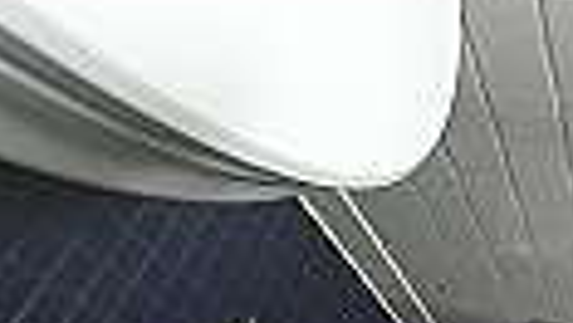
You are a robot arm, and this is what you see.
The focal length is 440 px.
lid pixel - (x=213, y=36)
